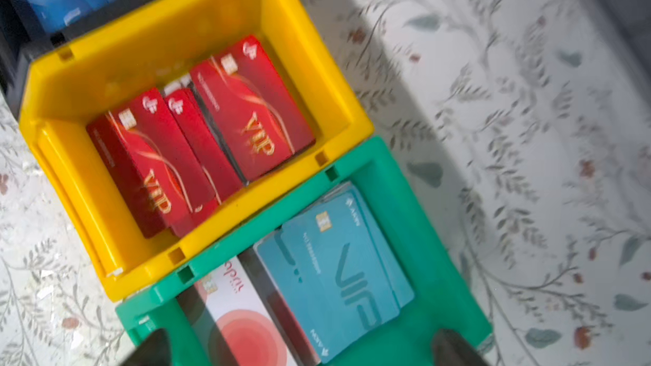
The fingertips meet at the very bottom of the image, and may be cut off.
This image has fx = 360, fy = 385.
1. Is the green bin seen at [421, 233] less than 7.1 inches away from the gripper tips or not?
yes
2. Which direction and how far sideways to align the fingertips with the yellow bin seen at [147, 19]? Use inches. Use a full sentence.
Relative to the jaws, the side-to-side position of the yellow bin seen at [147, 19] is 3.2 inches to the left.
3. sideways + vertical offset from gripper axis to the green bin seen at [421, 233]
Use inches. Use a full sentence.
To line the gripper up with the green bin seen at [421, 233] in its own frame, it should move 2.6 inches to the right and 1.6 inches down.
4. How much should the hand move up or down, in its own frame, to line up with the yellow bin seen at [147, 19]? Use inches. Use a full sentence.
The gripper's vertical error to the yellow bin seen at [147, 19], expressed in its own frame, is 2.3 inches up.
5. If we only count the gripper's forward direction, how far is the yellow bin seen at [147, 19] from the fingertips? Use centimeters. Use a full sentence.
In the pointing direction, the distance still to close between the jaws and the yellow bin seen at [147, 19] is 13.7 centimeters.
